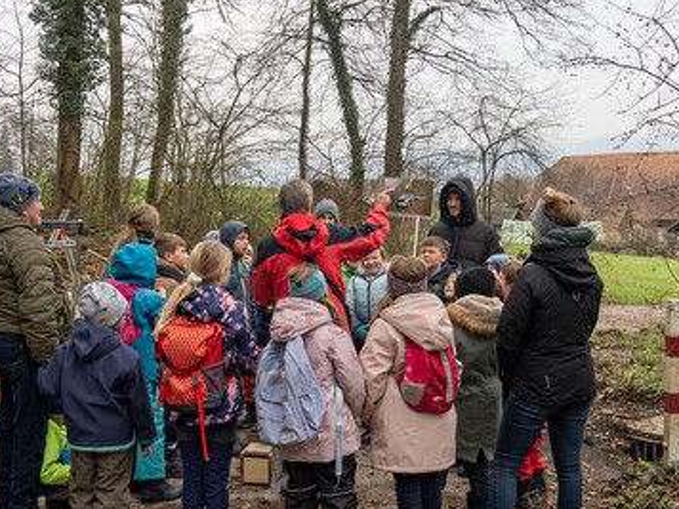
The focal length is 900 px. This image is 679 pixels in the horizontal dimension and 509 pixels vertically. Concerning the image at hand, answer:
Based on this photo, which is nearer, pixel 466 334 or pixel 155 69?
pixel 466 334

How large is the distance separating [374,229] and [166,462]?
244 cm

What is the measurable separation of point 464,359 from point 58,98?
15.0m

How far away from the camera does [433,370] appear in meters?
4.54

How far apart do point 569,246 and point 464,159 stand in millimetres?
19800

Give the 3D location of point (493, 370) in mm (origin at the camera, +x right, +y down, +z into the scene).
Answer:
(891, 674, 5273)

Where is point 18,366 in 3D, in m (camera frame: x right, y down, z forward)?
(-1.75, 0.61, 4.95)

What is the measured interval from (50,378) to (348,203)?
47.9ft

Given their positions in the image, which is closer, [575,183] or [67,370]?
[67,370]

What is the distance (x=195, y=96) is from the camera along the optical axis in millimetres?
17527

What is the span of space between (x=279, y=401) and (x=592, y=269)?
67.4 inches

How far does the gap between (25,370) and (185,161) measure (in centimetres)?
1325

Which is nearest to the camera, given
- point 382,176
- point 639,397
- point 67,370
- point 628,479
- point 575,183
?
point 67,370

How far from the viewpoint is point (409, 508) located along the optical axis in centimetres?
460

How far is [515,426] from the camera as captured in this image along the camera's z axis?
15.1ft

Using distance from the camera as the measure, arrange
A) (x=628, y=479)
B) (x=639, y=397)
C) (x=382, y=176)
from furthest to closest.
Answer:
1. (x=382, y=176)
2. (x=639, y=397)
3. (x=628, y=479)

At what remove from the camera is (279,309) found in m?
4.61

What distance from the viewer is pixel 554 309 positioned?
4526 millimetres

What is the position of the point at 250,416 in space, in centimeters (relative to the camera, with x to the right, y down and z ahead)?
(-74, 136, 761)

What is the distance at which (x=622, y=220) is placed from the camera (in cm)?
718

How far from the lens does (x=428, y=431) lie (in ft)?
14.9

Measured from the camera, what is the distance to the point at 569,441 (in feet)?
15.4

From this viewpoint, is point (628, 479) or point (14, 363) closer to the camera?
point (14, 363)
